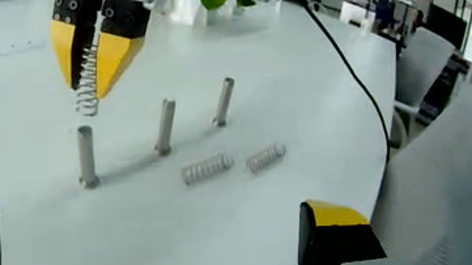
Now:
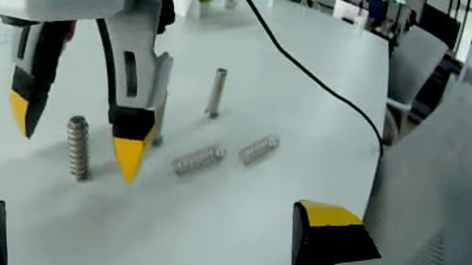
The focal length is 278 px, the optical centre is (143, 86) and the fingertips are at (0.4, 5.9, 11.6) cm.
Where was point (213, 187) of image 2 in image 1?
[221, 195]
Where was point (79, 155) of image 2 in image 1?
[85, 164]
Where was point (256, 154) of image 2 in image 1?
[264, 162]
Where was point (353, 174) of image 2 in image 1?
[360, 180]
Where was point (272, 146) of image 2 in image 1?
[279, 154]
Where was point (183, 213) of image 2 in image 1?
[190, 220]
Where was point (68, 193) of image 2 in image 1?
[74, 200]
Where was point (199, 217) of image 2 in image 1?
[206, 224]
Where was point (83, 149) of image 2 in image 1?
[89, 158]
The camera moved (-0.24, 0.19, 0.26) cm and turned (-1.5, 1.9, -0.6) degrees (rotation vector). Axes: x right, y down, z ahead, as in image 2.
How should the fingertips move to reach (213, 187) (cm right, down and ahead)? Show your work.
Same point in image 1: (221, 195)
Lens distortion: too large to triangulate
Estimated depth ≈ 21.9 cm
Right of the camera ≈ 6.0 cm
Down from the camera ≈ 8.7 cm
Offset = (right, down, depth) - fingertips = (6.0, 8.7, 21.9) - (0.4, 5.9, 11.6) = (5.6, 2.8, 10.3) cm
Between the fingers? no
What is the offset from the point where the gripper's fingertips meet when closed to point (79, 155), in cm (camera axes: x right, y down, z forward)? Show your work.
Same point in image 1: (85, 164)
Lens distortion: small
Corrected for the turn = (85, 164) rotated by (1.5, -1.9, 0.6) degrees = (75, 156)
Disparity in x = 75 - 79 = -4 px, too small to triangulate
Estimated depth ≈ 19.9 cm
Right of the camera ≈ -4.8 cm
Down from the camera ≈ 5.2 cm
Offset = (right, down, depth) - fingertips = (-4.8, 5.2, 19.9) - (0.4, 5.9, 11.6) = (-5.2, -0.7, 8.3) cm
Between the fingers? no
